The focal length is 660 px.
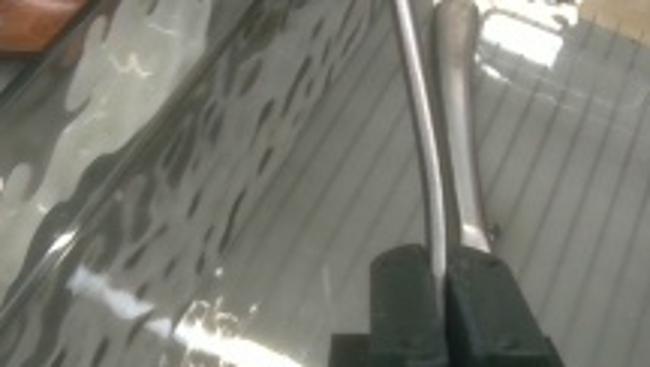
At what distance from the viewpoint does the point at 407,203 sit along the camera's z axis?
22.3cm

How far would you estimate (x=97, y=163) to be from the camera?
7.46 inches

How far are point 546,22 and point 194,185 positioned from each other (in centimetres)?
16.9

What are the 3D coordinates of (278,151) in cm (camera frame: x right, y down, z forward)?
(-1.5, -1.0, 21.7)

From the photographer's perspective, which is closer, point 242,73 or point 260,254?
point 242,73

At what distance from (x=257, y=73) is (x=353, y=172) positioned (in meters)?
0.060

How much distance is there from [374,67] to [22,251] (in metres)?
0.139

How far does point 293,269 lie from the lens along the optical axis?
0.692ft

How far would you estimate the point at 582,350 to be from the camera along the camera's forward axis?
0.642ft

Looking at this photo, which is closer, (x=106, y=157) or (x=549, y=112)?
(x=106, y=157)

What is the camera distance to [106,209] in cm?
14.0

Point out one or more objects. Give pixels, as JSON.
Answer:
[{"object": "thin metal utensil handle", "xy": [419, 118]}]

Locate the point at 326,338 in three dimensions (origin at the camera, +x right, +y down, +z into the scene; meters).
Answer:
(0.001, 0.048, 0.198)

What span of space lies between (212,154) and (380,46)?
0.354ft

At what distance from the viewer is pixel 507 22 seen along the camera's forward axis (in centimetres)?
26.6

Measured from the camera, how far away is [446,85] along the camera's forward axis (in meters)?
0.243

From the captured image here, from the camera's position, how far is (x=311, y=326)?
0.658 ft

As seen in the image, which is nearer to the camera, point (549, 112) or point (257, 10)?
point (257, 10)
